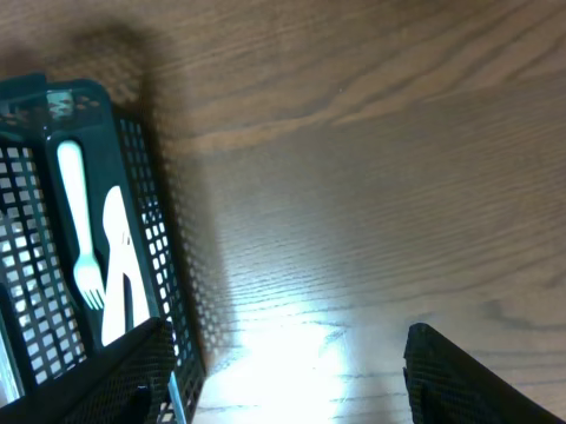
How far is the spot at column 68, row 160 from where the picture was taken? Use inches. 13.4
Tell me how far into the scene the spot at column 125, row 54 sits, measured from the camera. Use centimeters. 33.6
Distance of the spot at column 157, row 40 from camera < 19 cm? Nope
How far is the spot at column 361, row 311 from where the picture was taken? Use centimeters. 34.6
